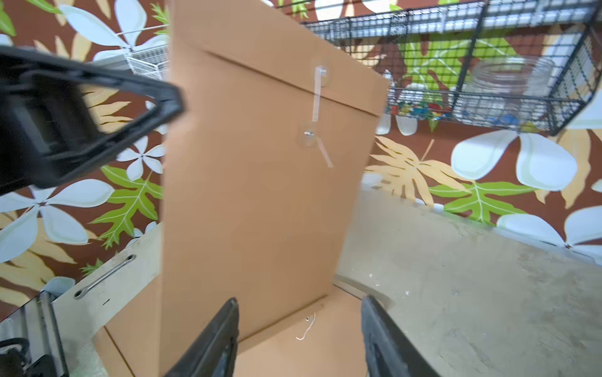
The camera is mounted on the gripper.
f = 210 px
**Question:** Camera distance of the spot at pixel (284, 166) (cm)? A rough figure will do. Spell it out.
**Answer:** Twenty-one centimetres.

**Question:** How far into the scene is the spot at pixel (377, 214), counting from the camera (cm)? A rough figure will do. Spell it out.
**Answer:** Fifty-seven centimetres.

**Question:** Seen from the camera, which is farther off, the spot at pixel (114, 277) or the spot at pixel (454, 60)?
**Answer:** The spot at pixel (114, 277).

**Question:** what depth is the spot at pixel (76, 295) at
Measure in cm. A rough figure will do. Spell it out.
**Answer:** Fifty-three centimetres.

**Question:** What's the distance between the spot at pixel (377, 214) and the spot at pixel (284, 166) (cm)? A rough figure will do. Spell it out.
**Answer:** Forty-three centimetres.

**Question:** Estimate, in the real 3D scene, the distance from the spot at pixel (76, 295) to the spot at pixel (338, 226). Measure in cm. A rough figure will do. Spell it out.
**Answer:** Sixty-nine centimetres.

